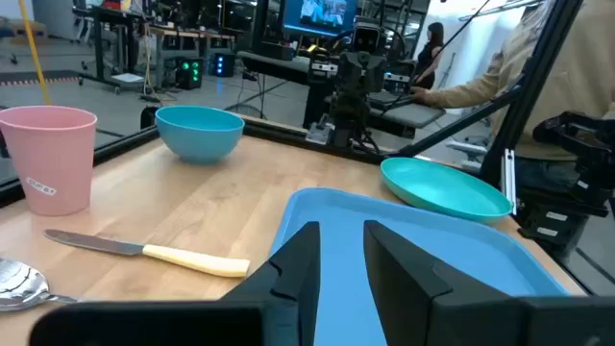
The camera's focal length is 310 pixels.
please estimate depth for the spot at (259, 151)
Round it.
Approximately 67 centimetres.

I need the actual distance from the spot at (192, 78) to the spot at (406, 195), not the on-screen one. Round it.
I get 388 centimetres.

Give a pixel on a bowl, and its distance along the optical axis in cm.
(200, 130), 50 centimetres

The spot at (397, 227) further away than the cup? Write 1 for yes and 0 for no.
1

